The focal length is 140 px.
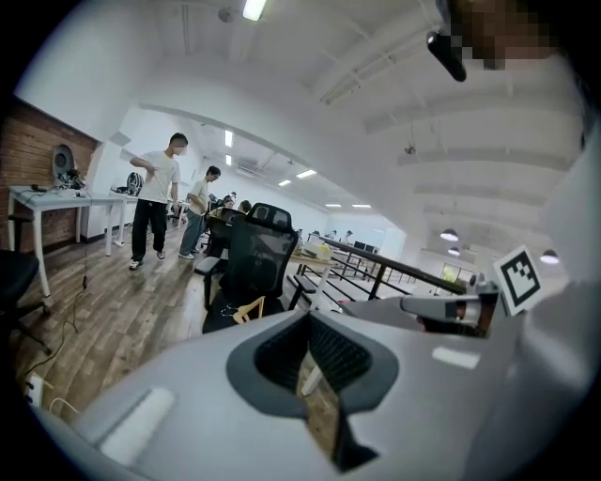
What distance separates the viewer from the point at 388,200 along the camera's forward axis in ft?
11.67

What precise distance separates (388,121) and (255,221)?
314.3 cm

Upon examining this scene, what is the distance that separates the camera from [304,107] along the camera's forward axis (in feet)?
6.28

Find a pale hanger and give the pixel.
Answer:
(247, 309)

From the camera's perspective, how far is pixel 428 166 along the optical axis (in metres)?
2.73

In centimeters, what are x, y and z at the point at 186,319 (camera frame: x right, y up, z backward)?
(-106.0, -72.9, -94.3)

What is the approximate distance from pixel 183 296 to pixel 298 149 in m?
2.56

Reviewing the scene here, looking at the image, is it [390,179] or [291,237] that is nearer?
[291,237]

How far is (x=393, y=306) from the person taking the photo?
0.79 meters

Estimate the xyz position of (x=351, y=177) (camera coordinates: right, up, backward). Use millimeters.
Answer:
(979, 1289, -2740)

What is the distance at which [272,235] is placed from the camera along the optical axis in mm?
1082

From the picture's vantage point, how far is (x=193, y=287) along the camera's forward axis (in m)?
1.41

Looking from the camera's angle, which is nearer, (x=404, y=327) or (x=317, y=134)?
(x=404, y=327)

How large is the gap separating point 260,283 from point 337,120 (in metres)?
3.06

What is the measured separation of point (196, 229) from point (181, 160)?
137.33 inches

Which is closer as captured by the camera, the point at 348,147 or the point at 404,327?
the point at 404,327

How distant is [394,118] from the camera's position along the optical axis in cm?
189.1

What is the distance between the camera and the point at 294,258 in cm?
142.7
